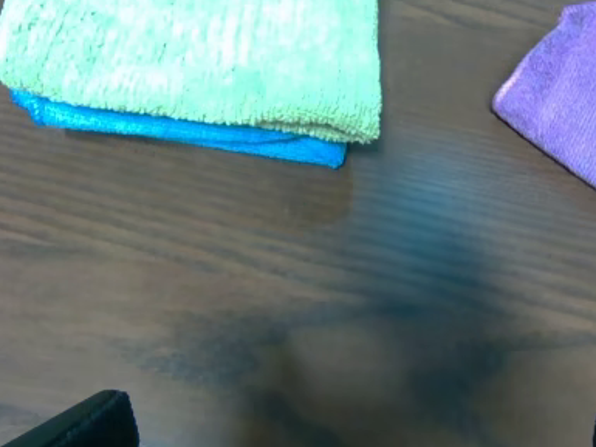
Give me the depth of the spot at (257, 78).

From the lens, the spot at (257, 78) is about 21.7 centimeters away.

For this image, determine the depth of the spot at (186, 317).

The spot at (186, 317) is at a depth of 21.4 centimeters.

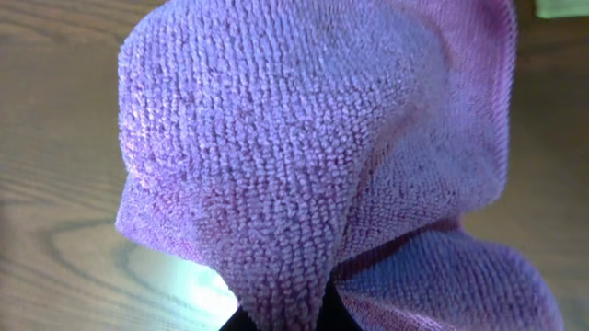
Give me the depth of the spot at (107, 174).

From the lens, the spot at (107, 174) is about 31.8 centimeters away.

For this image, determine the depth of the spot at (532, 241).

The spot at (532, 241) is at a depth of 24.3 centimeters.

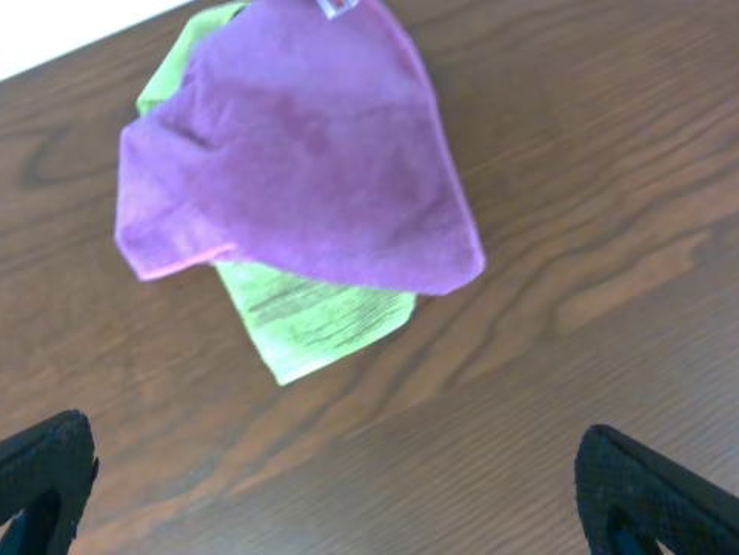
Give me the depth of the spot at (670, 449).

From the lens, the spot at (670, 449) is about 30.1 centimeters away.

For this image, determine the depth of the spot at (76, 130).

The spot at (76, 130) is at a depth of 35.5 centimeters.

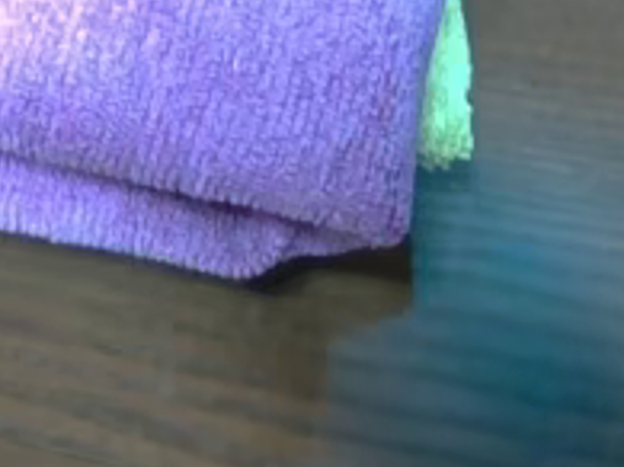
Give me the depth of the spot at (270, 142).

From the lens, the spot at (270, 142) is about 15.3 centimeters away.

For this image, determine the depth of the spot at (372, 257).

The spot at (372, 257) is at a depth of 21.4 centimeters.

